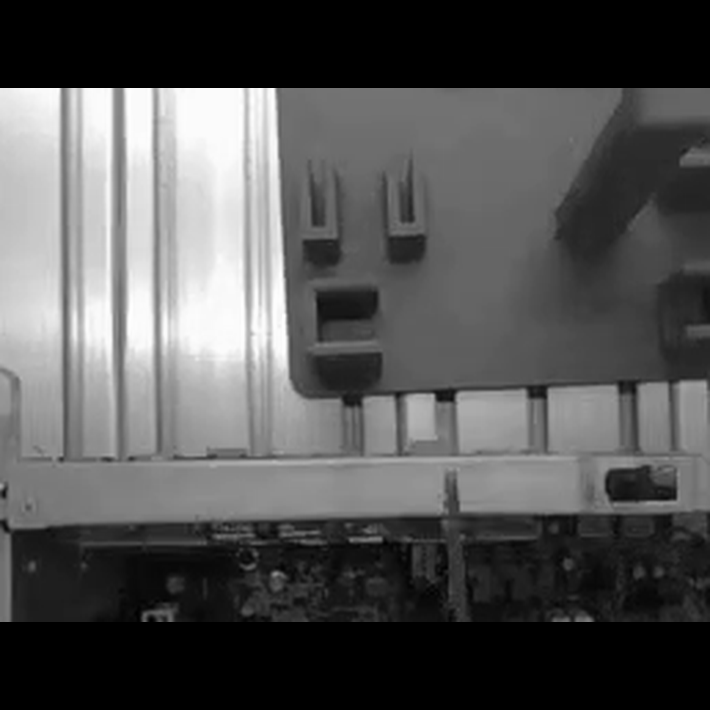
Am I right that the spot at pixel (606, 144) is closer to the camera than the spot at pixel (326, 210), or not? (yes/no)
Yes
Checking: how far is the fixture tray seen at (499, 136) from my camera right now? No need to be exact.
48 centimeters
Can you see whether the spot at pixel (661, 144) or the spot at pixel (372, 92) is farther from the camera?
The spot at pixel (372, 92)
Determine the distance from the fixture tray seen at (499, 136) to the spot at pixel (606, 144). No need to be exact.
11 centimeters
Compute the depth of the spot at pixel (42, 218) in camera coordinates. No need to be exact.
49 centimeters
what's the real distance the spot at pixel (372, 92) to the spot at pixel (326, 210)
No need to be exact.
6 centimeters
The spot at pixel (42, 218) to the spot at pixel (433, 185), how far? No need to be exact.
17 centimeters
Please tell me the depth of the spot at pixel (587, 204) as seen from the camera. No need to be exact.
43 centimeters
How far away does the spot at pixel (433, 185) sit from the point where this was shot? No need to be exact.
48 centimeters
